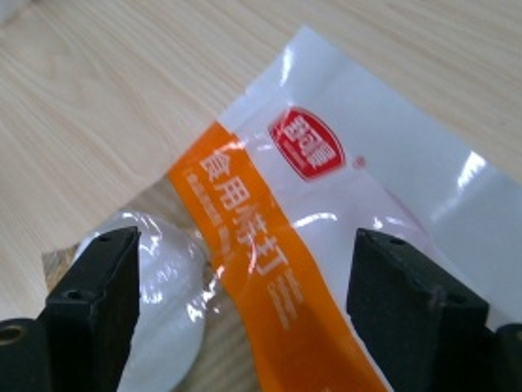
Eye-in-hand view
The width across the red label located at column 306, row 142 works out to 0.020 metres.
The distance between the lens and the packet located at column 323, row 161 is 0.165 metres.
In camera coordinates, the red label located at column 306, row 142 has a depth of 0.175 metres.
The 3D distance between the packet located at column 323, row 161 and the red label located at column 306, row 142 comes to 0.015 metres.
